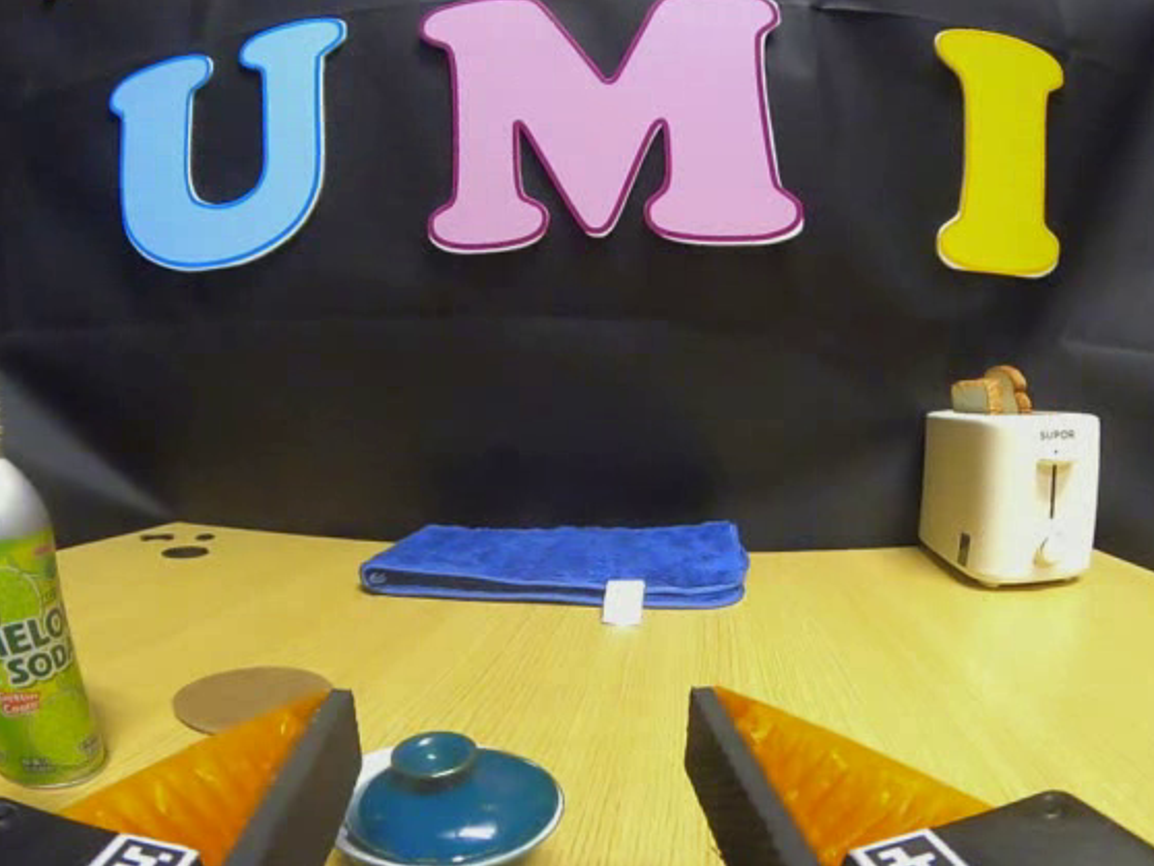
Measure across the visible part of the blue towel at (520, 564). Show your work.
Physical size ≈ 36.4 cm
Opposite edges: (362, 564), (745, 564)
Size in the image = 745 - 362 = 383 px
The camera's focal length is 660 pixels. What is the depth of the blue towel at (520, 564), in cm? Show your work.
Distance = focal length * physical size / size in the image = 660 * 36.4 / 383 = 62.7 cm
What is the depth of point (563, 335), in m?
0.71
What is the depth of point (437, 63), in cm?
65.3
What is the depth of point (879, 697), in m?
0.32
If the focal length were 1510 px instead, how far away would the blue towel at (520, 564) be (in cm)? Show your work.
Distance = focal length * physical size / size in the image = 1510 * 36.4 / 383 = 143.5 cm
